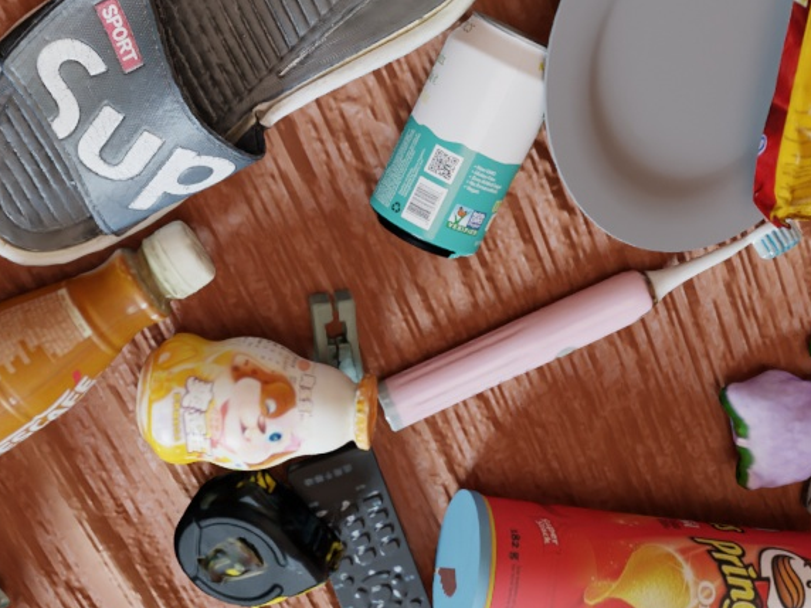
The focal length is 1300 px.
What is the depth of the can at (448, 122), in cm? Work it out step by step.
Edges: (516, 32), (415, 246)
True span ≈ 10.6 cm
Span in pixels = √((516 - 415)² + (246 - 32)²) = 237 px
Distance from the camera = focal length · true span / span in pixels = 1300 · 10.6 / 237 = 58.1 cm
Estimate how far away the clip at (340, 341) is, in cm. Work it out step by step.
Edges: (337, 289), (351, 381)
True span ≈ 4.6 cm
Span in pixels = √((351 - 337)² + (381 - 289)²) = 93 px
Distance from the camera = focal length · true span / span in pixels = 1300 · 4.6 / 93 = 64.3 cm
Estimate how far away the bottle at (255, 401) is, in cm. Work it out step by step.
Edges: (135, 396), (373, 411)
True span ≈ 11.2 cm
Span in pixels = √((373 - 135)² + (411 - 396)²) = 238 px
Distance from the camera = focal length · true span / span in pixels = 1300 · 11.2 / 238 = 61.2 cm
